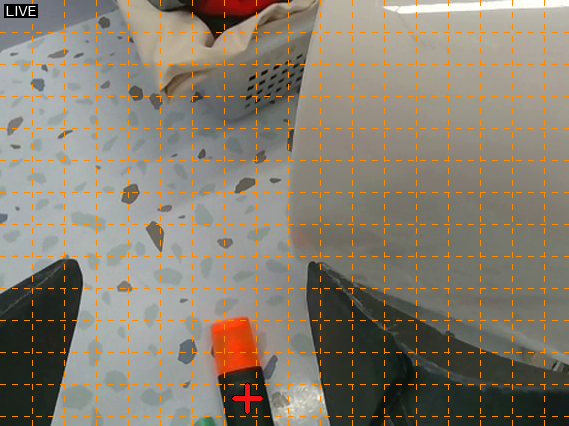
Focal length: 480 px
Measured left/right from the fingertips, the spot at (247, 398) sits 2.4 cm to the right.
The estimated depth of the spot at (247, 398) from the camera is 27.3 cm.
